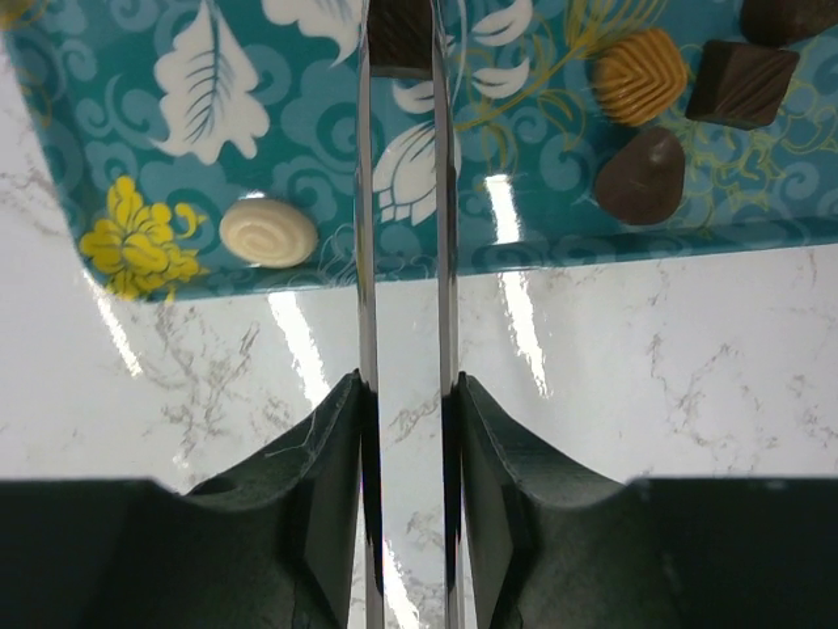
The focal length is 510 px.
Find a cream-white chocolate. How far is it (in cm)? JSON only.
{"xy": [267, 232], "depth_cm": 20.3}
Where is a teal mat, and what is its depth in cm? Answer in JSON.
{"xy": [157, 79], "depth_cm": 19.3}
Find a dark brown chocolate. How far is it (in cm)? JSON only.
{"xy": [401, 38], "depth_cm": 15.3}
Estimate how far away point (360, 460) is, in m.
0.124
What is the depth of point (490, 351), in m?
0.233
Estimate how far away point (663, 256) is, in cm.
19.7
